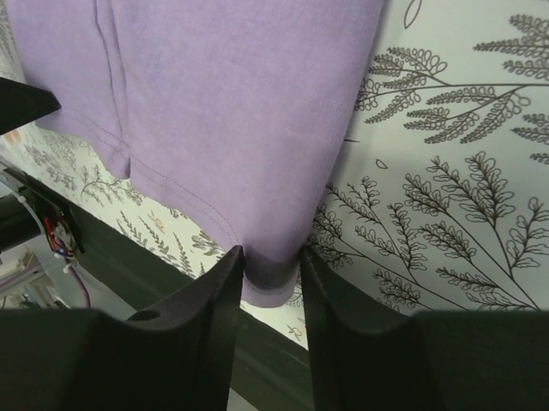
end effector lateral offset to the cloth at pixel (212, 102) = 0.9 inches to the left
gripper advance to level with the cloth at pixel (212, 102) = 1.5 inches
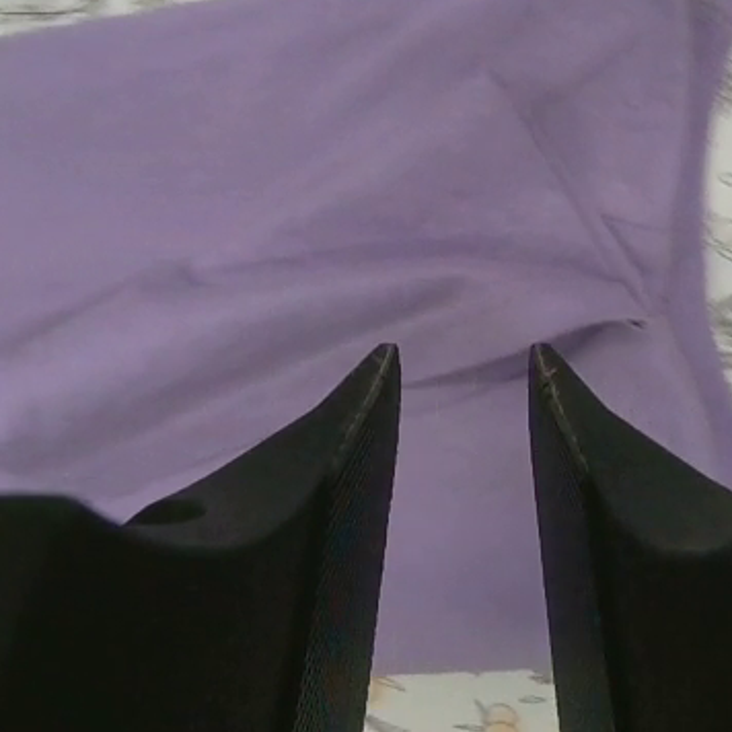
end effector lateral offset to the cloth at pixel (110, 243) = 4.6 inches to the left
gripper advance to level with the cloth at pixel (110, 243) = 3.6 inches
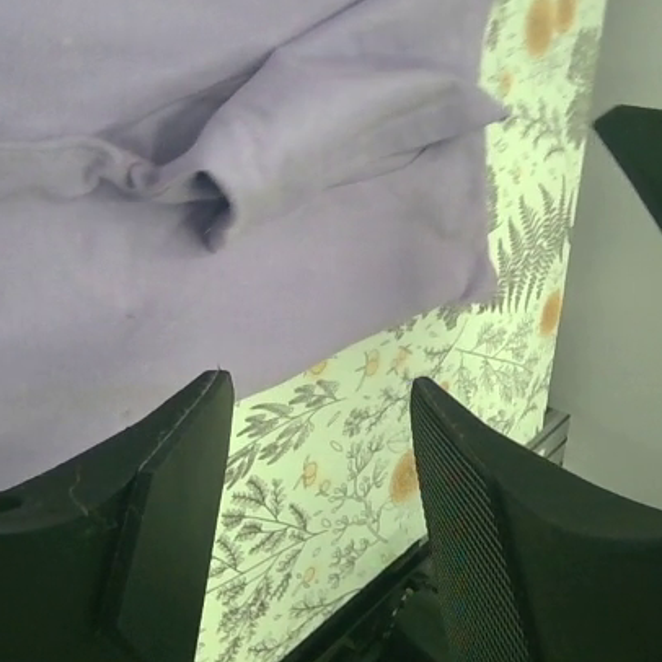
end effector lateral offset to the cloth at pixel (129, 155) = 2.3 inches to the left
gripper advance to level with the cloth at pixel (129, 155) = 3.2 inches
